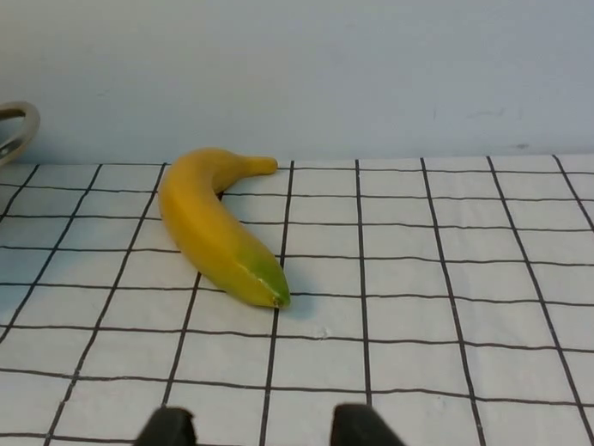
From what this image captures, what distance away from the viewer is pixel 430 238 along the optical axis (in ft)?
1.57

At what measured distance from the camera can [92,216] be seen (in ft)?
1.67

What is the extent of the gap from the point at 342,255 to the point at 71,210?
0.621 ft

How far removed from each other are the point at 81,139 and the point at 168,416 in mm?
499

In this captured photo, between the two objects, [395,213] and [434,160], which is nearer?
[395,213]

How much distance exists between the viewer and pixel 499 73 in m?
0.56

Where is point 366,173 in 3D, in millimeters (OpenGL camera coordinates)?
(49, 35, -565)

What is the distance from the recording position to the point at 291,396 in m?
0.35

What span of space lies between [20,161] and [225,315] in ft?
0.89

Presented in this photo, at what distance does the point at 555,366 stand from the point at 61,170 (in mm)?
374

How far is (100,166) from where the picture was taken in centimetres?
57.9

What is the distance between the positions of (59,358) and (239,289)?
3.87 inches

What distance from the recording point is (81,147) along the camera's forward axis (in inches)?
22.88

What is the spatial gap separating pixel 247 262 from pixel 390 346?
0.09 m

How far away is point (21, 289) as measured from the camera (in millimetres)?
426

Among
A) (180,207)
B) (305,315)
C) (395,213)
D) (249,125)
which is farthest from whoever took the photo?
(249,125)

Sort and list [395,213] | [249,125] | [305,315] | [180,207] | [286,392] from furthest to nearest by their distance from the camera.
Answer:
1. [249,125]
2. [395,213]
3. [180,207]
4. [305,315]
5. [286,392]

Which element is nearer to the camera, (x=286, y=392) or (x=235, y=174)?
(x=286, y=392)

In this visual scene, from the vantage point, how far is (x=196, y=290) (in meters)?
0.43

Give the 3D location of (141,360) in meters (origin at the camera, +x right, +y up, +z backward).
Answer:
(-0.076, -0.067, -0.371)

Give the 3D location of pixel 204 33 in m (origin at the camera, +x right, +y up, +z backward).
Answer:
(-0.063, 0.129, -0.535)

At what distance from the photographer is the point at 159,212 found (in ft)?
1.67

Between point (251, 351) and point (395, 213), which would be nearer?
point (251, 351)
